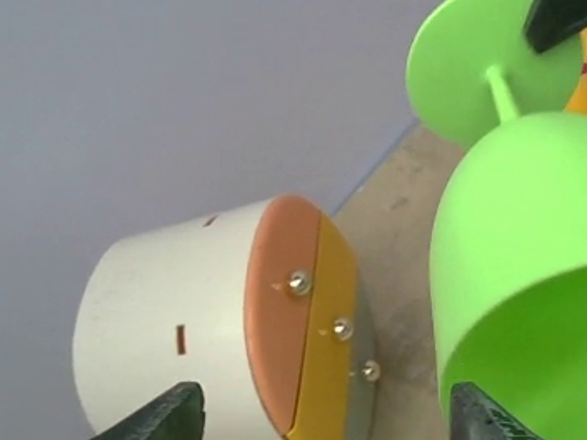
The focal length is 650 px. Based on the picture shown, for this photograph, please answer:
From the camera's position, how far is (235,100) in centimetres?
73.5

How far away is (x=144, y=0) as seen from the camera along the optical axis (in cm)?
64.2

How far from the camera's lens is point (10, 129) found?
603 mm

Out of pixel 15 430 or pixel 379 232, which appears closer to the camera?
pixel 15 430

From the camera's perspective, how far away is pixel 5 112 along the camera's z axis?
23.53 inches

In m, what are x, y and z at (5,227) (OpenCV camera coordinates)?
(-0.262, 0.009, 0.625)

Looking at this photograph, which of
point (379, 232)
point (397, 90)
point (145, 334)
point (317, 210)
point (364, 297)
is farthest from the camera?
point (397, 90)

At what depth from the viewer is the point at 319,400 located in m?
0.510

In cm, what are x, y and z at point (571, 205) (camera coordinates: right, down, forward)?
(6.8, -0.4, 15.3)

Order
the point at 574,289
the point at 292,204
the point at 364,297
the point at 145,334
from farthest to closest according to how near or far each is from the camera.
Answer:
the point at 364,297
the point at 292,204
the point at 145,334
the point at 574,289

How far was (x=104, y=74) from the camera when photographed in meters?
0.640

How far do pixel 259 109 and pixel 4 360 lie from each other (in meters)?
0.375

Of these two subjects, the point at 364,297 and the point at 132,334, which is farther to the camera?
the point at 364,297

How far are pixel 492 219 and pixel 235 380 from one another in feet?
1.076

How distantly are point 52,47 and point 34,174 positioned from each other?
11.4 centimetres

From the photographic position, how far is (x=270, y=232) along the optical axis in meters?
0.512

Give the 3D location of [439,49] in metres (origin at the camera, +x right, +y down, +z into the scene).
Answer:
(0.061, -0.070, 0.271)

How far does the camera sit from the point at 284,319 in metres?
0.495

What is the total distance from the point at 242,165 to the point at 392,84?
0.247m

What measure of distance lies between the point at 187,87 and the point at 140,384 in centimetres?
32.5

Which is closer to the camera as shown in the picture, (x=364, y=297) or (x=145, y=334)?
(x=145, y=334)

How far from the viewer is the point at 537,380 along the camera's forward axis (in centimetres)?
19.4

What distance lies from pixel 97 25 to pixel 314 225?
0.876 ft
